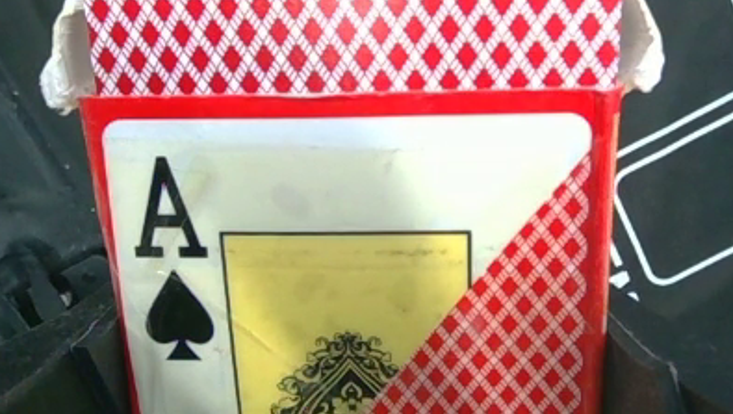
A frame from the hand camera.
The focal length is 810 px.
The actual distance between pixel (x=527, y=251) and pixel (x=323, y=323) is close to 3 centimeters.
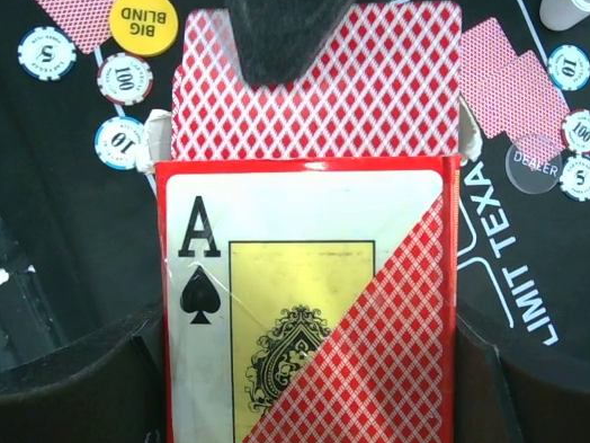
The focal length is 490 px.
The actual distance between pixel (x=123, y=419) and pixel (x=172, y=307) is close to 5 centimeters.
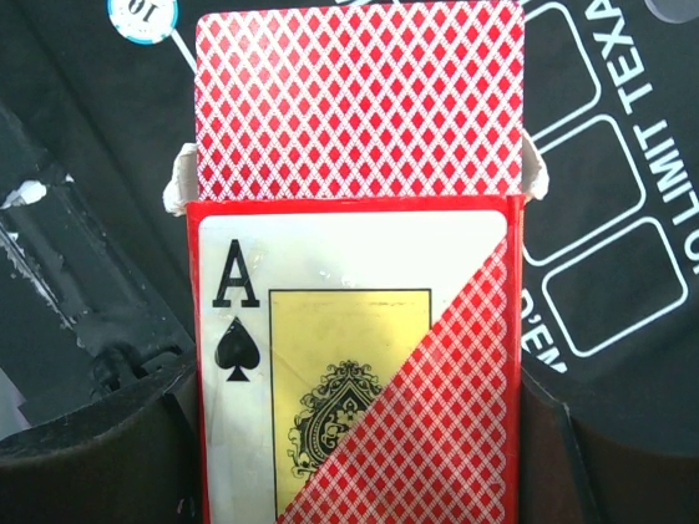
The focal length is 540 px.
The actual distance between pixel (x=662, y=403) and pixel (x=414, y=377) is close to 38 centimeters.
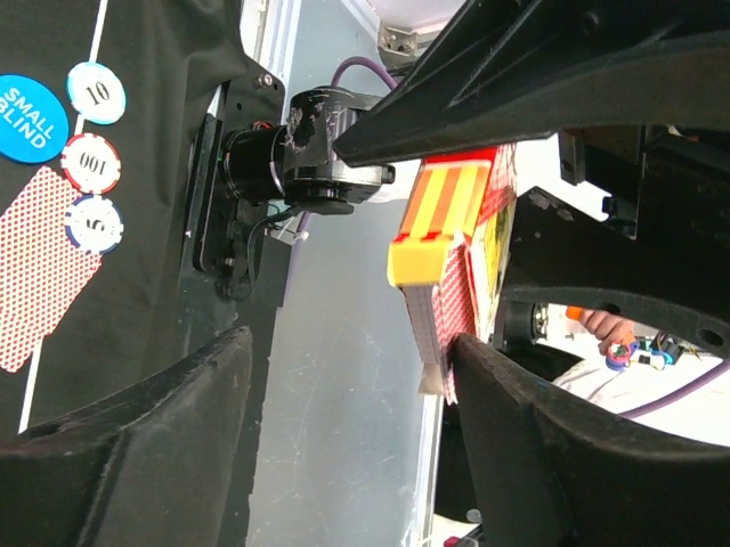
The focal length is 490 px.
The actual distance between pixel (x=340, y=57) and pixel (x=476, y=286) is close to 51 centimeters.
